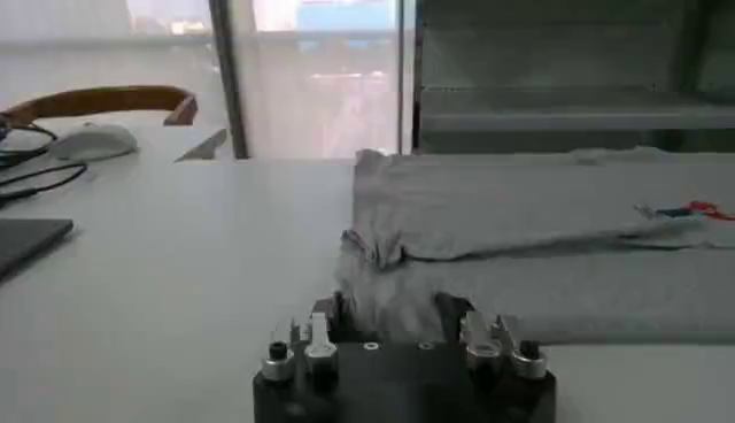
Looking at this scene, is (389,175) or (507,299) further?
(389,175)

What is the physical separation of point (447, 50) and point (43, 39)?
1.577m

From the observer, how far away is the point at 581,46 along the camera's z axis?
1.237 metres

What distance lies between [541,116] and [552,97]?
0.838ft

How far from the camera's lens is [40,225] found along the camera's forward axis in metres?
0.303

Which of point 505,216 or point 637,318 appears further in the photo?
point 505,216

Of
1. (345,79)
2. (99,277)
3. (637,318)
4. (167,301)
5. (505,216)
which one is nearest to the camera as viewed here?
(637,318)

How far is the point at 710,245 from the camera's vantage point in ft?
0.923

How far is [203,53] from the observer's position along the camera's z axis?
59.28 inches

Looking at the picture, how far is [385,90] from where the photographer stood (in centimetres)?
150.7

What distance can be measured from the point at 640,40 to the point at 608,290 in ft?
4.527

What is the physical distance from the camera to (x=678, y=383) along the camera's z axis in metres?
0.174

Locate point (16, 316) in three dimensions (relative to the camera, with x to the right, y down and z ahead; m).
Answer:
(-0.211, 0.060, 0.226)

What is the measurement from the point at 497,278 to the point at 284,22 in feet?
4.864

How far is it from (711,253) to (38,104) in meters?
1.734

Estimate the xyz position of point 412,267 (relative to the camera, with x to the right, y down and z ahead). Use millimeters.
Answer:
(30, 35, 261)

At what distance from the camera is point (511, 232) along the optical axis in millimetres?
304

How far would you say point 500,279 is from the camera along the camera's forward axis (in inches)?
9.75

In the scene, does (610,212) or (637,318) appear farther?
(610,212)

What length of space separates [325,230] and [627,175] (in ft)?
1.108

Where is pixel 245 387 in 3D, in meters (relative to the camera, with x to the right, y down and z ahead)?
(-0.058, 0.081, 0.178)

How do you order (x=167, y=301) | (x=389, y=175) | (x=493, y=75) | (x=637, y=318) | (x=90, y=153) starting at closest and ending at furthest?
(x=637, y=318)
(x=167, y=301)
(x=389, y=175)
(x=90, y=153)
(x=493, y=75)

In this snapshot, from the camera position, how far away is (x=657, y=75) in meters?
1.267
